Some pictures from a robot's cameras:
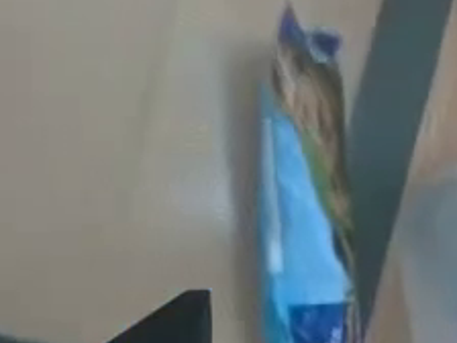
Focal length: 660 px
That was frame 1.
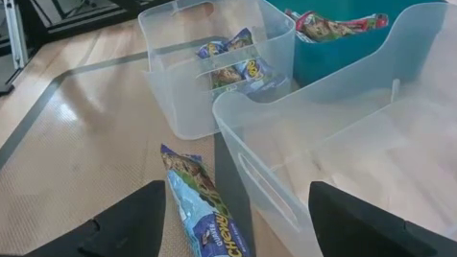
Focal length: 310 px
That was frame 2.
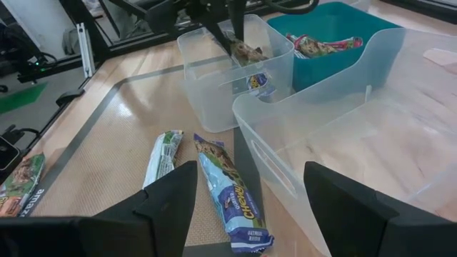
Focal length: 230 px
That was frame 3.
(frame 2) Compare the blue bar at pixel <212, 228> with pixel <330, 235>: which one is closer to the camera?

Pixel <330, 235>

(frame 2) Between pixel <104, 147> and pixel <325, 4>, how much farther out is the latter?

~4.1 inches

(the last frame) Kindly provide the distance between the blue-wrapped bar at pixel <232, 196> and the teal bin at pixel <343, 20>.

~13.9 inches

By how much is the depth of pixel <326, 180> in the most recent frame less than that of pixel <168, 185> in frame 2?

6.9 inches

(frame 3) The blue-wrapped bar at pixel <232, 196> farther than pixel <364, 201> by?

~4.9 inches

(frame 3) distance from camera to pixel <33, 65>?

~27.1 inches

